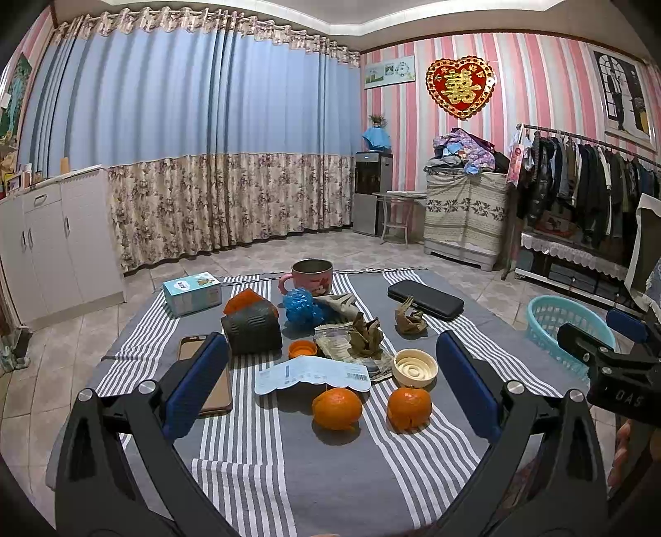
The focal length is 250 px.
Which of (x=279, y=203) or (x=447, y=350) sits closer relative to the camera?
(x=447, y=350)

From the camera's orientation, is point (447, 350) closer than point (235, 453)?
Yes

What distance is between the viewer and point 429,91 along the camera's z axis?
7.544ft

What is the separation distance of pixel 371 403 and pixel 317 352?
0.112 m

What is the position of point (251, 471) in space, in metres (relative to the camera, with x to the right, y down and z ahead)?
(-0.067, 0.177, 0.154)

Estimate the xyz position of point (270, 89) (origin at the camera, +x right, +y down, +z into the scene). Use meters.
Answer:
(-0.626, -1.823, 2.185)

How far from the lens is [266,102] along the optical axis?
221.1cm

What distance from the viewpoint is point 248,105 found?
209.7cm

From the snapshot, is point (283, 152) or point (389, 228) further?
point (389, 228)

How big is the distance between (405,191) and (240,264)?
2053 mm

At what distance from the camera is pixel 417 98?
95.86 inches

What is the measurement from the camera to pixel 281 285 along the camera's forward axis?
1.544ft

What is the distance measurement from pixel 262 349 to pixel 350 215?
3122 mm

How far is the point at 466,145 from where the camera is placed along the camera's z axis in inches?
74.99

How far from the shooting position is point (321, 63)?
7.953 ft

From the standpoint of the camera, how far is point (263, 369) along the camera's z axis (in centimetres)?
31.1

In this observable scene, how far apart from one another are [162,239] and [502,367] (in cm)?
243.3

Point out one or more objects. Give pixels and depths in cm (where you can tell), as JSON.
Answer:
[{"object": "flattened wrapper", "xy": [330, 340], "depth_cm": 35.4}, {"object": "blue plastic bag", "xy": [302, 307], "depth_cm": 38.4}, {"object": "small orange cap", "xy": [302, 349]}, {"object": "pink mug", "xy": [312, 275], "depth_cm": 45.5}, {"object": "phone", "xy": [219, 394], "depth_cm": 25.3}, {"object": "table", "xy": [288, 466], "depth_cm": 17.4}]
